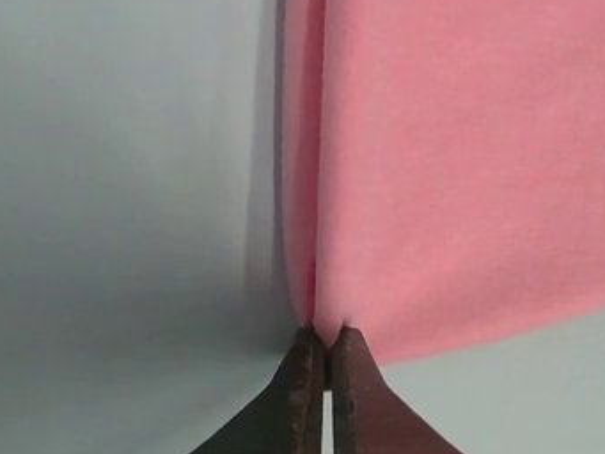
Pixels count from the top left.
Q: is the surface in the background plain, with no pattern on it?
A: yes, it's plain
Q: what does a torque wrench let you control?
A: how tightly a bolt is turned
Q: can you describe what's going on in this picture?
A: a close-up view shows a folded piece of soft pink fabric on a plain, pale grey surface. the dark tips of a gripper are at the bottom, right at the fabric's lower corner. the shot is a bit blurry.
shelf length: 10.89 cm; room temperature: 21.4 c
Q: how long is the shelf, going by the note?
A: the note gives the shelf's length as 10.89 cm.
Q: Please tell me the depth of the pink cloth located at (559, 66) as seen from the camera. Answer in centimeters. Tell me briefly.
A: Its depth is about 16.8 centimeters.
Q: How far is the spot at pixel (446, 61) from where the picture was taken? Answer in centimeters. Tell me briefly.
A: That's 14.7 centimeters.
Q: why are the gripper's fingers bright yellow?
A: they aren't, they're dark
